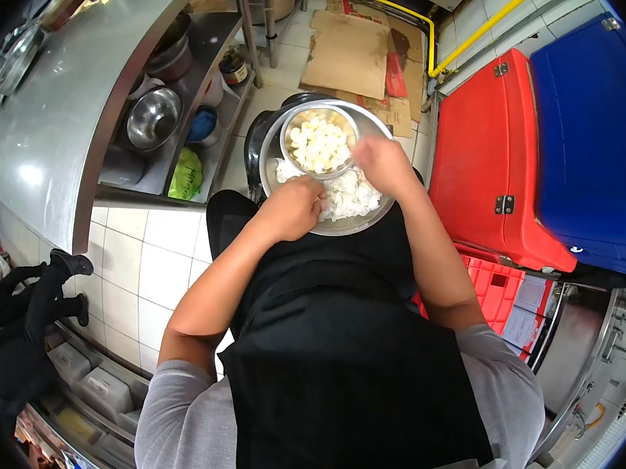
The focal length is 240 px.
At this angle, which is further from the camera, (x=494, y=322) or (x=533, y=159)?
(x=494, y=322)

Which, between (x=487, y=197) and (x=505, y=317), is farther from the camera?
(x=505, y=317)

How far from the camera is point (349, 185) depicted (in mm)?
521

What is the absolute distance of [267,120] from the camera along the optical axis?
549mm

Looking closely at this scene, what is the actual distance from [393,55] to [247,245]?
4.500 ft

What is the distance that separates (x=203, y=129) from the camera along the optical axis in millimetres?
771

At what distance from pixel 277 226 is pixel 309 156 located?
8.74 inches

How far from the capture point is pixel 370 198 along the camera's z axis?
1.704 feet

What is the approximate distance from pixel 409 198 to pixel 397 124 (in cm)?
90.5

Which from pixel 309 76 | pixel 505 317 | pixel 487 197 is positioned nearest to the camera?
pixel 487 197

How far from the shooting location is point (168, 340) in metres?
0.304

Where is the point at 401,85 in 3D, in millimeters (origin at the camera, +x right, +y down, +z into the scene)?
(482, -821, 1072)

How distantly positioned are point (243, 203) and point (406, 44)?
1340mm

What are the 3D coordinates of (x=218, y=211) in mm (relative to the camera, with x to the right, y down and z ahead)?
(-286, -71, 693)

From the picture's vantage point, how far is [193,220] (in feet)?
3.353

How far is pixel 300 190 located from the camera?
0.395 metres

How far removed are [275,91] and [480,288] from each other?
123.0 cm

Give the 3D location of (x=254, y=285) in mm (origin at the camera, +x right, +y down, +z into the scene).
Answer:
(-114, 99, 453)

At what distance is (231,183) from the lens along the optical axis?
3.431 feet

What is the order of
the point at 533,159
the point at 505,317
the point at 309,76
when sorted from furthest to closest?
the point at 309,76, the point at 505,317, the point at 533,159

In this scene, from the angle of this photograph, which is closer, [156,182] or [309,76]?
[156,182]

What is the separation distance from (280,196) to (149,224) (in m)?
0.973

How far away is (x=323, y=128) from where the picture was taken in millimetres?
522
